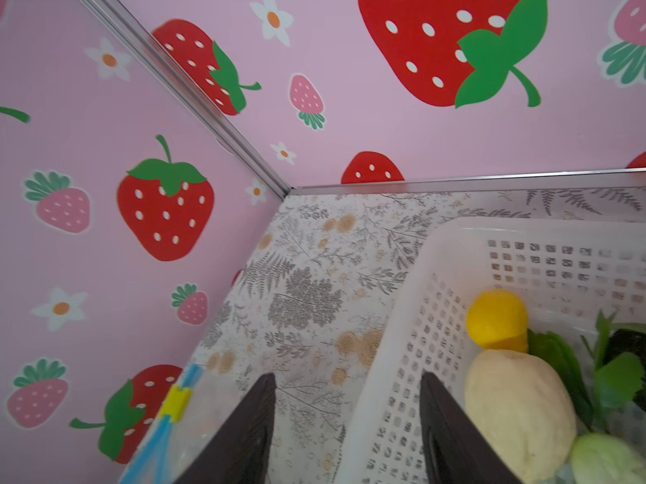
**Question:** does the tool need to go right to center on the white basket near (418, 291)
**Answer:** yes

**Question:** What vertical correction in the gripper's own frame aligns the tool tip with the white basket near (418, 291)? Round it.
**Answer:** down: 3 inches

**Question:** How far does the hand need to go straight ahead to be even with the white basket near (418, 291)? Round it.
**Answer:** 5 inches

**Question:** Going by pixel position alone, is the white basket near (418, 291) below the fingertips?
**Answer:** no

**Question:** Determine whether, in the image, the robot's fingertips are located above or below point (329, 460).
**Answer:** above

